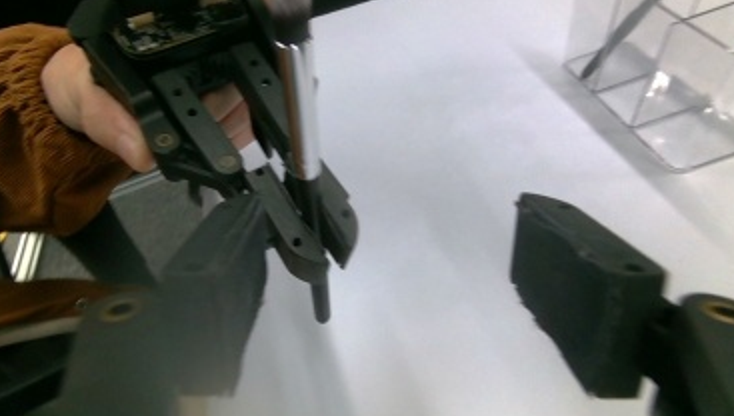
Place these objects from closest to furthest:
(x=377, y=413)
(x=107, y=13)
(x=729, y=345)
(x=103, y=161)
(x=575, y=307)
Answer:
(x=729, y=345)
(x=575, y=307)
(x=107, y=13)
(x=377, y=413)
(x=103, y=161)

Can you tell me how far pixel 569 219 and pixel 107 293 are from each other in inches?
18.63

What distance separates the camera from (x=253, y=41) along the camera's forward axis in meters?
0.17

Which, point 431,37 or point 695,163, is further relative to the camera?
point 431,37

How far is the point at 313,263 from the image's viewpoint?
132 mm

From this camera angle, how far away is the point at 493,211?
0.919 ft

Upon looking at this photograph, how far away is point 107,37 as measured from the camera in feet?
0.50

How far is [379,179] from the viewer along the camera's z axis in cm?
31.4

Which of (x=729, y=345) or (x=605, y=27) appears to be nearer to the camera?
(x=729, y=345)

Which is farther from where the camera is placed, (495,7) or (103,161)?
(495,7)

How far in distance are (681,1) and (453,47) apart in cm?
16.6

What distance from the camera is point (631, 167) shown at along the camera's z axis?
28.0 centimetres

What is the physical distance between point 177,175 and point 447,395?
0.17 metres

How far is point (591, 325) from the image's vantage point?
74 millimetres

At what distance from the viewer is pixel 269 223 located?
138 mm

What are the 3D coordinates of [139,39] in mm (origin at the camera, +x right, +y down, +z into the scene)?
(-82, -61, 151)

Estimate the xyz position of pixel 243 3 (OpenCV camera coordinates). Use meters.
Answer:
(-0.050, -0.083, 0.170)

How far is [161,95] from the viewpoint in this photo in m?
0.15

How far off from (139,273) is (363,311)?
36.2 centimetres

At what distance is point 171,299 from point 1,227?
0.998ft

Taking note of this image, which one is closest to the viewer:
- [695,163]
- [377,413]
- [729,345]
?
[729,345]

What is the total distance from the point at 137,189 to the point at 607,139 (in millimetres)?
1464

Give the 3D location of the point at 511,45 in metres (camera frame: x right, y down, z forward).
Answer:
(0.124, -0.141, 0.374)
